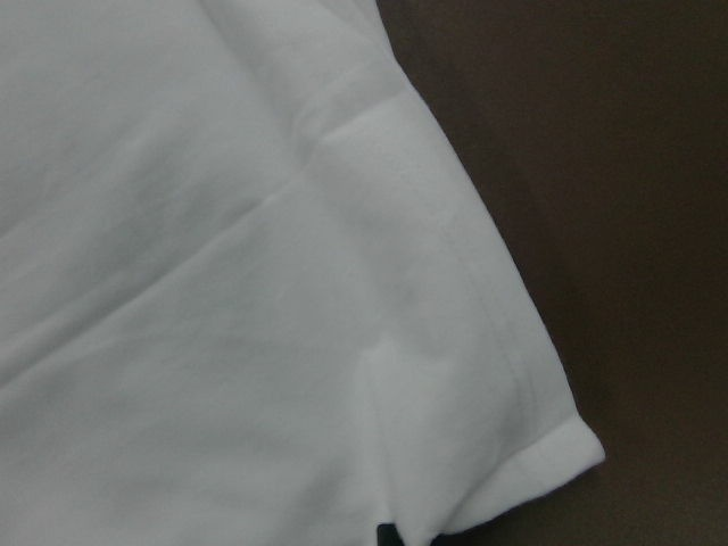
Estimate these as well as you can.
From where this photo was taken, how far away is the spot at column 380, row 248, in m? 0.162m
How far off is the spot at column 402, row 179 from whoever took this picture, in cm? 16.1cm
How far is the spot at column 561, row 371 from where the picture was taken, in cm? 16.1cm
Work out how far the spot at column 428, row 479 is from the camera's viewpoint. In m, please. 0.151m
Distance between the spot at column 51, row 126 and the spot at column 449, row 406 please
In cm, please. 15.2cm
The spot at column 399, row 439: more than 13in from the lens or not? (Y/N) N
